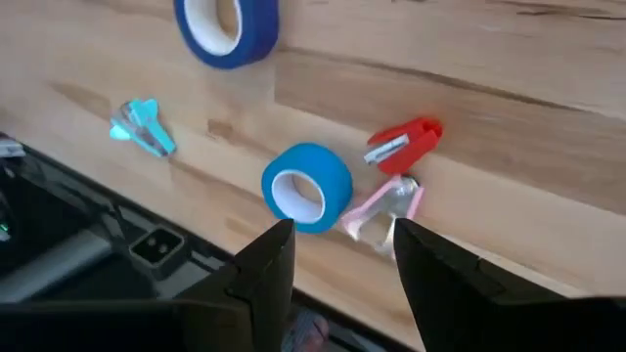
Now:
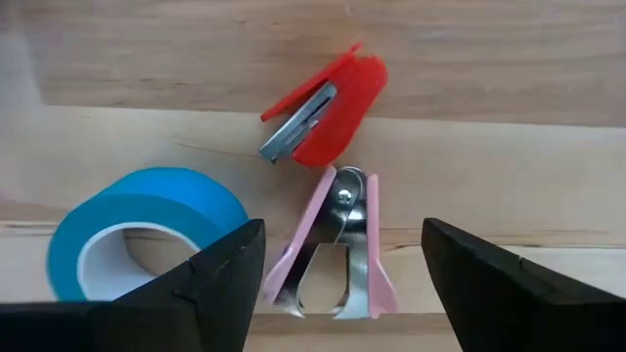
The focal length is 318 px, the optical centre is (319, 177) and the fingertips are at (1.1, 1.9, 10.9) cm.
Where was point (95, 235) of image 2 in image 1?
[280, 173]
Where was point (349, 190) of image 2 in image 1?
[405, 189]
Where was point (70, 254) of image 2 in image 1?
[269, 179]
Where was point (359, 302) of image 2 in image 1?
[386, 245]
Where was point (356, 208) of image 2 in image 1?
[406, 198]
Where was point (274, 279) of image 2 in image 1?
[350, 216]
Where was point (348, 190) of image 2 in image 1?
[404, 189]
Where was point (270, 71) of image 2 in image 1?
[382, 114]
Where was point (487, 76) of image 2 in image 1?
[516, 151]
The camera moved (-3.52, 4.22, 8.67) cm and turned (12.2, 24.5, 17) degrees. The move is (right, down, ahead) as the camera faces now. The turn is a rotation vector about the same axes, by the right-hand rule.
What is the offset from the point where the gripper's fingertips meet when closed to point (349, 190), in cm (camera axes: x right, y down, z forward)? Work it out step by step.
Same point in image 1: (405, 189)
Lens distortion: small
Corrected for the turn = (405, 189) rotated by (-12.2, -24.5, -17) degrees = (278, 252)
Shift in x = 278 - 349 = -71 px
Pixels from centre = 278 - 319 = -41 px
Depth = (focal length × move right - pixels from centre × move ahead) / shift = (318 × (-3.52) - (-41) × 8.67) / (-71) = (-1119.36 - (-355.47)) / (-71) = -763.89 / (-71) = 10.8 cm
Right of the camera = (x - centre x) × depth / focal length = (349 - 319) × 10.8 / 318 = 1.0 cm
Down from the camera = (y - centre y) × depth / focal length = (190 - 177) × 10.8 / 318 = 0.4 cm
Offset = (right, down, depth) - fingertips = (1.0, 0.4, 10.8) - (1.1, 1.9, 10.9) = (-0.1, -1.5, -0.1) cm
Would the fingertips close on that exact spot? maybe
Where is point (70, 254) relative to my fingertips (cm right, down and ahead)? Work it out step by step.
Same point in image 1: (269, 179)
Lens distortion: too large to triangulate
Depth ≈ 10.7 cm
Right of the camera = (x - centre x) × depth / focal length = (70 - 319) × 10.7 / 318 = -8.4 cm
Down from the camera = (y - centre y) × depth / focal length = (254 - 177) × 10.7 / 318 = 2.6 cm
Offset = (right, down, depth) - fingertips = (-8.4, 2.6, 10.7) - (1.1, 1.9, 10.9) = (-9.5, 0.7, -0.2) cm
Would the fingertips close on that exact spot? no
